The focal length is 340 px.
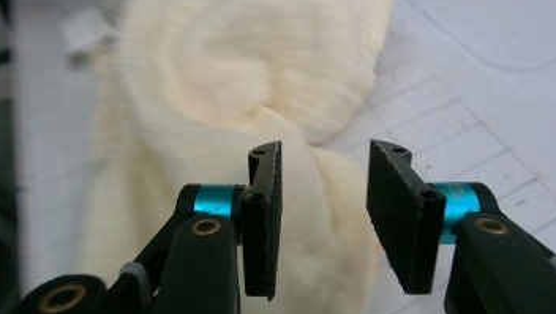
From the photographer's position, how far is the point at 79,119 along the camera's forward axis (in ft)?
0.69

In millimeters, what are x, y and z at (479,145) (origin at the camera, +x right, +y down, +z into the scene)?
(106, -6, 175)

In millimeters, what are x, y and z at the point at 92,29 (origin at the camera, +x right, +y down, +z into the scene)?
(-138, -95, 258)

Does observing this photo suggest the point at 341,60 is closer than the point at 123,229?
No

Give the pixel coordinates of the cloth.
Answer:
(256, 63)

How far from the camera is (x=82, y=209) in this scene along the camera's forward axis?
17.8 centimetres

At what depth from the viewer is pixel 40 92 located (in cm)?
22.7

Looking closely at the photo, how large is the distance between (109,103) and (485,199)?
202mm

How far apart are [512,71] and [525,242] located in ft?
0.59

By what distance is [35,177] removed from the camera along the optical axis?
7.53 inches

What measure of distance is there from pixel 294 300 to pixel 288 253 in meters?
0.02

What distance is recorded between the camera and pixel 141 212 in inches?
6.62

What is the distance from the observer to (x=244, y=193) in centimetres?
7.8

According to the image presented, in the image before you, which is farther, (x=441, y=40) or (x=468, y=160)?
(x=441, y=40)

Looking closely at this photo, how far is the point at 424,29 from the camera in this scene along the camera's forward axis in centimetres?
22.4

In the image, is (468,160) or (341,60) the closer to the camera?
(468,160)

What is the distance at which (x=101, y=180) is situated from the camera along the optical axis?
183 mm
